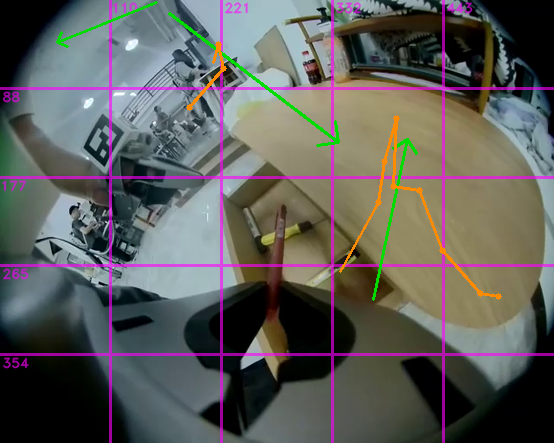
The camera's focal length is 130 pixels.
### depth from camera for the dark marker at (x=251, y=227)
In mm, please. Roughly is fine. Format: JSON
{"value_mm": 310}

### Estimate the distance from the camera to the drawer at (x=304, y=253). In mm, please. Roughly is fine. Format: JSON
{"value_mm": 232}

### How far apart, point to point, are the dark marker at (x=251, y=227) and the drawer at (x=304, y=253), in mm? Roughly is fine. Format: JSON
{"value_mm": 141}

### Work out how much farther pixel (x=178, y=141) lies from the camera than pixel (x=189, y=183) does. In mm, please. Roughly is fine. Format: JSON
{"value_mm": 2457}

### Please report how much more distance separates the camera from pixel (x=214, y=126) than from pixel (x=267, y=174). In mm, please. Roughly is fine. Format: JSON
{"value_mm": 1856}

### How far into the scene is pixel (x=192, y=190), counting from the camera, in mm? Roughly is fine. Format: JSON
{"value_mm": 1464}

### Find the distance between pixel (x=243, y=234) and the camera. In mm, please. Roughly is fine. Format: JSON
{"value_mm": 271}

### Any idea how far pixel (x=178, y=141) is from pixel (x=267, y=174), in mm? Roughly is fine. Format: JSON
{"value_mm": 3897}

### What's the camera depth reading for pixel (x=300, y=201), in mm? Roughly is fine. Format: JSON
{"value_mm": 285}

